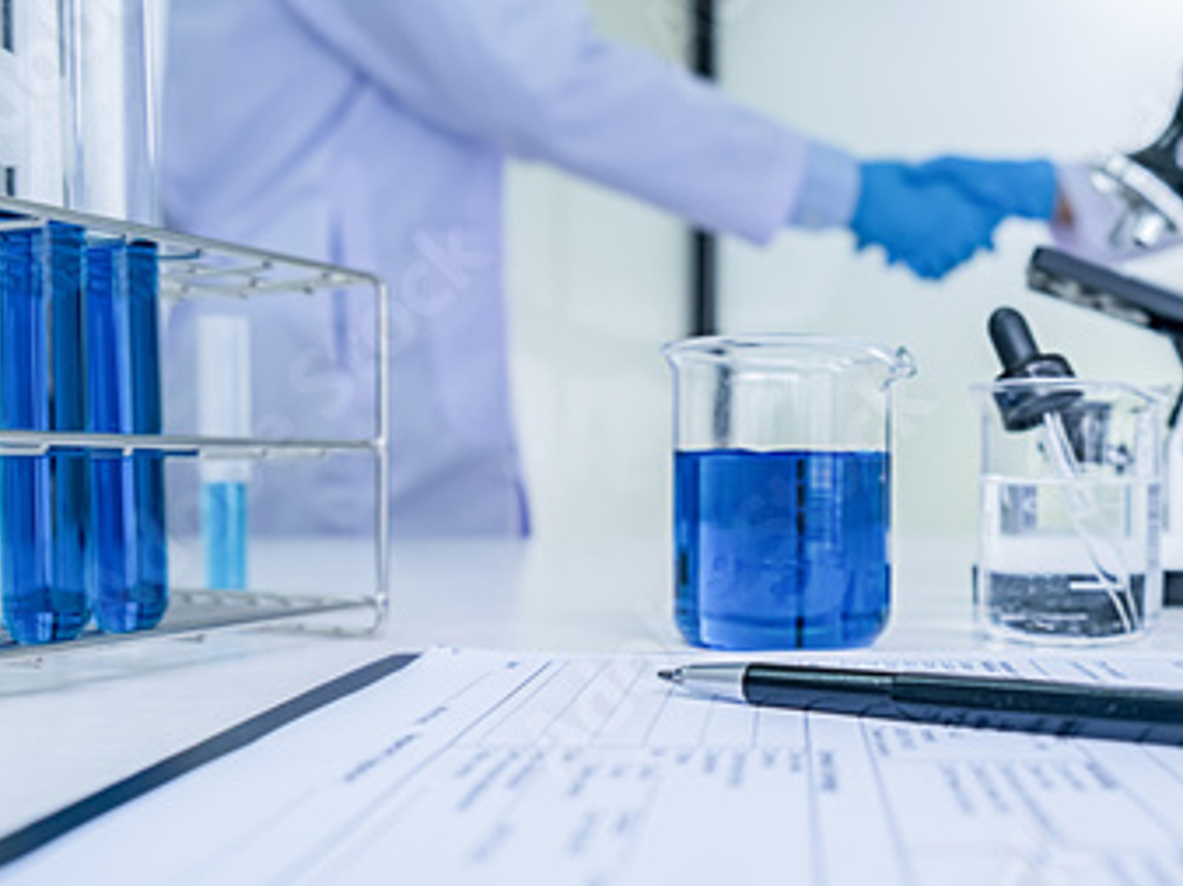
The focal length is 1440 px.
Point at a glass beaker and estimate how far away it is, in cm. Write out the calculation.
Position in the image: (782, 492)
Edge pixels: (778, 649), (785, 337)
Size in pixels = sqrt((785 - 778)**2 + (649 - 337)**2) = 312 px
Actual size ~ 6.7 cm
Depth = focal length * actual size / size in pixels = 1440 * 6.7 / 312 = 30.9 cm
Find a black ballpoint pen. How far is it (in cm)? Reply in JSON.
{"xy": [1153, 712], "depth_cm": 21.7}
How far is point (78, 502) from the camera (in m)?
0.27
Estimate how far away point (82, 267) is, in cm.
27.0
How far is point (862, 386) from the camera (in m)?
0.32
